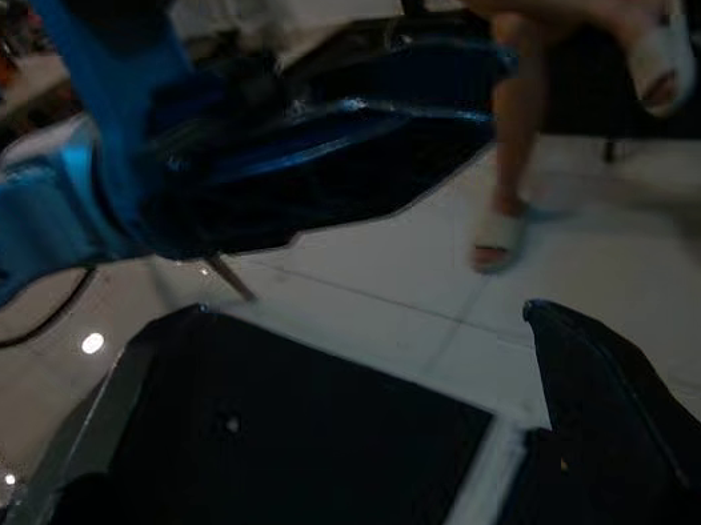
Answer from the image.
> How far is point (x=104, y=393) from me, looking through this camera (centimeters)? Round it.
8 cm
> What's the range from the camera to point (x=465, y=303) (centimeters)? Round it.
102 cm
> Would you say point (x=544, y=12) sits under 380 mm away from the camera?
no
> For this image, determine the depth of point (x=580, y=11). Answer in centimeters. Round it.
90 cm
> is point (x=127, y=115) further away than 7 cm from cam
yes
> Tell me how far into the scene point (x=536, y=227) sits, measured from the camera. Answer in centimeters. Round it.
107 cm
